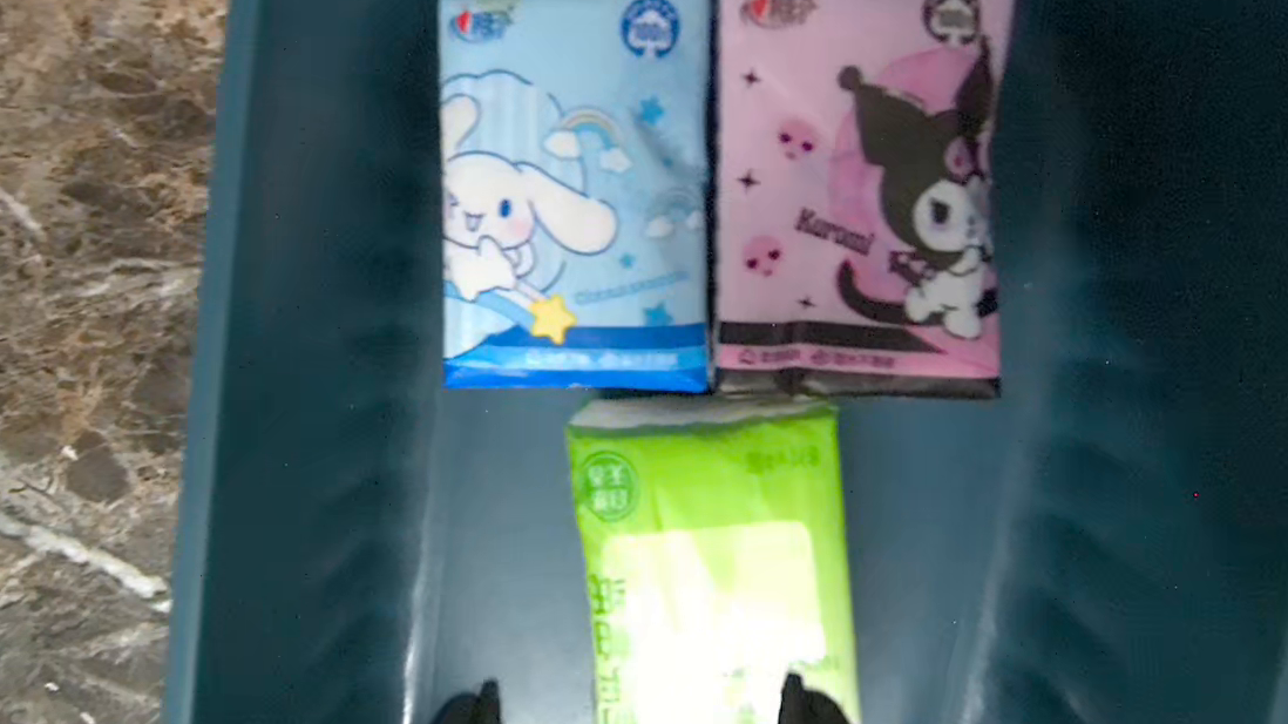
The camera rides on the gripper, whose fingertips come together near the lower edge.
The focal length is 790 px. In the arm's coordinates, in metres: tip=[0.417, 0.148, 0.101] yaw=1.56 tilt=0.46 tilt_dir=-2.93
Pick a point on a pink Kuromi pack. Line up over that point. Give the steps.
Pink Kuromi pack: pixel (861, 73)
Where the gripper would land: (663, 550)
Offset right in the picture ≈ 0.035 m
Offset up in the picture ≈ 0.083 m
Picture right, in the arm's axes = (cos(yaw), sin(yaw)) = (cos(1.56), sin(1.56)) = (0.011, 1.000)
Picture up, in the arm's axes = (-sin(yaw), cos(yaw)) = (-1.000, 0.011)
Move = offset right × picture right + offset up × picture up = 0.035 × (0.011, 1.000) + 0.083 × (-1.000, 0.011) = (-0.083, 0.036) m
Goal = tip + move = (0.417, 0.148) + (-0.083, 0.036) = (0.334, 0.184) m
Length of the move = √((-0.083)² + 0.036²) = 0.090 m
Already lined up (within 0.02 m)? 0.090 ≥ 0.02, so no
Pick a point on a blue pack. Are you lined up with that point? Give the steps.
Blue pack: pixel (571, 63)
Where the gripper would land: (663, 550)
Offset right in the picture ≈ -0.017 m
Offset up in the picture ≈ 0.086 m
Picture right, in the arm's axes = (cos(yaw), sin(yaw)) = (cos(1.56), sin(1.56)) = (0.011, 1.000)
Picture up, in the arm's axes = (-sin(yaw), cos(yaw)) = (-1.000, 0.011)
Move = offset right × picture right + offset up × picture up = -0.017 × (0.011, 1.000) + 0.086 × (-1.000, 0.011) = (-0.086, -0.016) m
Goal = tip + move = (0.417, 0.148) + (-0.086, -0.016) = (0.331, 0.132) m
Length of the move = √((-0.086)² + (-0.016)²) = 0.087 m
Lined up (within 0.02 m)? 0.087 ≥ 0.02, so no
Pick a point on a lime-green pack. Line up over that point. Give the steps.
Lime-green pack: pixel (704, 479)
Where the gripper would land: (663, 550)
Offset right in the picture ≈ 0.008 m
Offset up in the picture ≈ 0.013 m
Picture right, in the arm's axes = (cos(yaw), sin(yaw)) = (cos(1.56), sin(1.56)) = (0.011, 1.000)
Picture up, in the arm's axes = (-sin(yaw), cos(yaw)) = (-1.000, 0.011)
Move = offset right × picture right + offset up × picture up = 0.008 × (0.011, 1.000) + 0.013 × (-1.000, 0.011) = (-0.013, 0.008) m
Goal = tip + move = (0.417, 0.148) + (-0.013, 0.008) = (0.404, 0.156) m
Length of the move = √((-0.013)² + 0.008²) = 0.015 m
Already lined up (within 0.02 m)? 0.015 < 0.02, so yes
